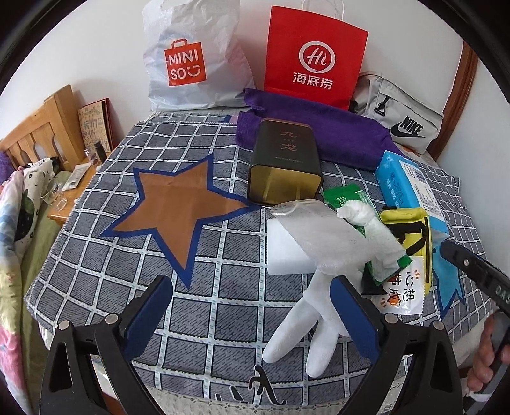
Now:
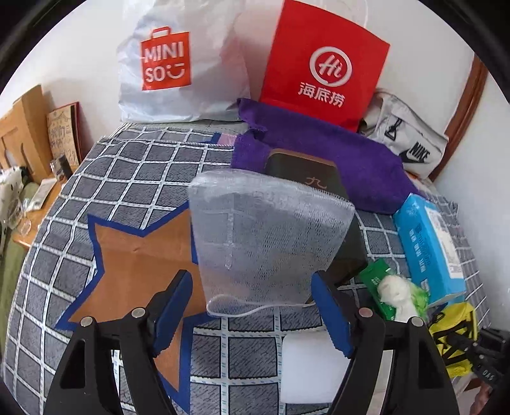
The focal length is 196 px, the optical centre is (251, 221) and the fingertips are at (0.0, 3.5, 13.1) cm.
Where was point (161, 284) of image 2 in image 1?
[185, 201]
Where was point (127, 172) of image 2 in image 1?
[161, 142]
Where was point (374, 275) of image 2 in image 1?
[340, 195]
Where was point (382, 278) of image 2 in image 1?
[349, 199]
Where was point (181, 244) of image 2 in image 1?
[200, 179]
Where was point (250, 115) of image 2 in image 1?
[253, 101]
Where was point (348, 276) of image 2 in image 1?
[315, 195]
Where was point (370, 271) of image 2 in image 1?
[336, 195]
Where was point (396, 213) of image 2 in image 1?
[377, 169]
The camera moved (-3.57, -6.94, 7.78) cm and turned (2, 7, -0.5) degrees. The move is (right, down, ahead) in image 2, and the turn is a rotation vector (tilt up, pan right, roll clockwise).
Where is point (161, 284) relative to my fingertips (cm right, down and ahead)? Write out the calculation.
In image 1: (185, 201)
Lens distortion: too large to triangulate
Depth by eye ≈ 14.3 cm
Right of the camera ≈ -7.4 cm
Down from the camera ≈ 5.1 cm
Offset = (right, down, depth) - fingertips = (-7.4, 5.1, 14.3) - (0.0, 3.5, 13.1) = (-7.4, 1.6, 1.2) cm
Would closing now pinch that exact spot? no
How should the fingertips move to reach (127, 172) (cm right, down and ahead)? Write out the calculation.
In image 1: (161, 142)
Lens distortion: too large to triangulate
Depth by eye ≈ 21.0 cm
Right of the camera ≈ -16.1 cm
Down from the camera ≈ -6.4 cm
Offset = (right, down, depth) - fingertips = (-16.1, -6.4, 21.0) - (0.0, 3.5, 13.1) = (-16.1, -9.9, 7.9) cm
Would closing now pinch that exact spot? no
